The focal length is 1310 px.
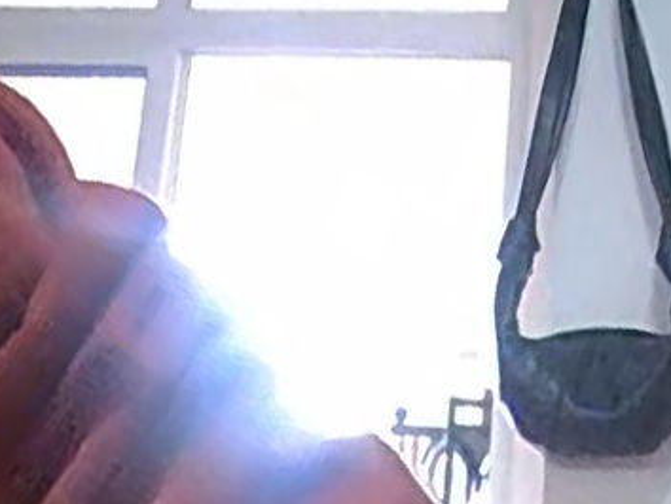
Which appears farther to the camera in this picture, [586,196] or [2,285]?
[586,196]

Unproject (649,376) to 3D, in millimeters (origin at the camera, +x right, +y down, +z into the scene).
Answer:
(298, 118, 1224)

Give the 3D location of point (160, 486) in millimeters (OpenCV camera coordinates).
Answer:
(-39, 52, 295)

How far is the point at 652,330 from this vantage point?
1.319 meters

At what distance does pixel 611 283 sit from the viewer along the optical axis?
1.374 m

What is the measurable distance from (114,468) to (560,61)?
115.4 centimetres

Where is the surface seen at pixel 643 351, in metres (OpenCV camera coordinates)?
(0.302, 0.097, 1.266)

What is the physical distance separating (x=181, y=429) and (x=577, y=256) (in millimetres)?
1154

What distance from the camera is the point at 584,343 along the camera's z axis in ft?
4.234

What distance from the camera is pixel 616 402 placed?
124.1cm

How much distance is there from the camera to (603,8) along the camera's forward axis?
1.338 metres

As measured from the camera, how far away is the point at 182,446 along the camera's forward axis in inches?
11.57

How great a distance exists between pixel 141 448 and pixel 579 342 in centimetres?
103.9

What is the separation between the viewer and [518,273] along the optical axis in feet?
4.374

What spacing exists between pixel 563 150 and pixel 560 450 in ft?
1.043

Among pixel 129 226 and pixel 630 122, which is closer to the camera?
pixel 129 226

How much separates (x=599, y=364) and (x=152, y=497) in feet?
3.340

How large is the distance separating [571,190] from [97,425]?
1.164m

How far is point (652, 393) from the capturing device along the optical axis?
121.3 centimetres

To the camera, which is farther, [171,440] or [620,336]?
[620,336]

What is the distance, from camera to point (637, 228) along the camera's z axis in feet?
4.363
